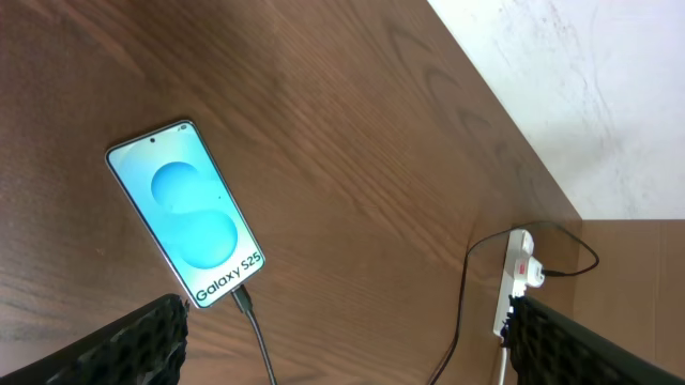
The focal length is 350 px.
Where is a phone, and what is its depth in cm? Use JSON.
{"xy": [163, 166], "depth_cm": 26.6}
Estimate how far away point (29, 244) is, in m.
0.221
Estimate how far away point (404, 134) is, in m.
0.476
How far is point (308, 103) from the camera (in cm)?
37.1
